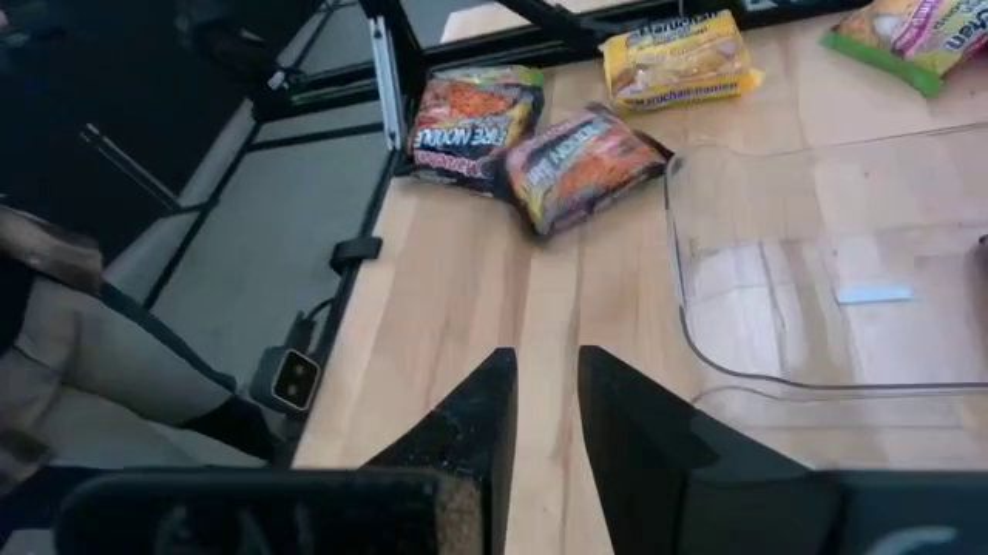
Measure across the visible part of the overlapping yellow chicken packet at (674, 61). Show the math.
Physical span ≈ 13.6 cm
Edge pixels: (605, 73), (746, 49)
Span in pixels = √((746 − 605)² + (73 − 49)²) = 143 px
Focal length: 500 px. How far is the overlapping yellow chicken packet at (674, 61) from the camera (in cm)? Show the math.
Distance = focal length × physical span / span in pixels = 500 × 13.6 / 143 = 47.6 cm
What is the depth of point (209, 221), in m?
2.11
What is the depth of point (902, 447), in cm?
29.2
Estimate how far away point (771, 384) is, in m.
0.33
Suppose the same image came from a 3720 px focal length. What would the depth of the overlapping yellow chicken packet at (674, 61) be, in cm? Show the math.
Distance = focal length × physical span / span in pixels = 3720 × 13.6 / 143 = 353.8 cm
